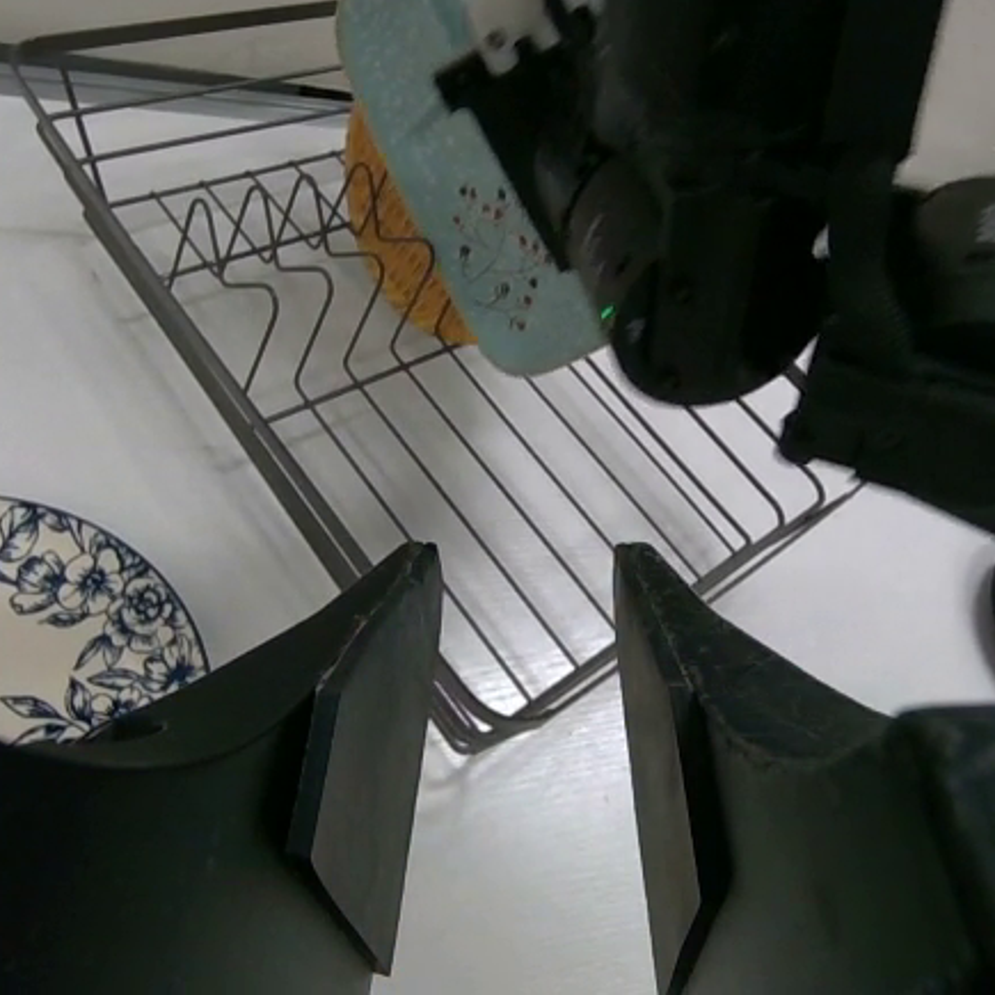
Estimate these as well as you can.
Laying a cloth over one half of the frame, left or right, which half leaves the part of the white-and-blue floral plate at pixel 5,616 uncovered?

right

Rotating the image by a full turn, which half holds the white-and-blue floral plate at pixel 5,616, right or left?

left

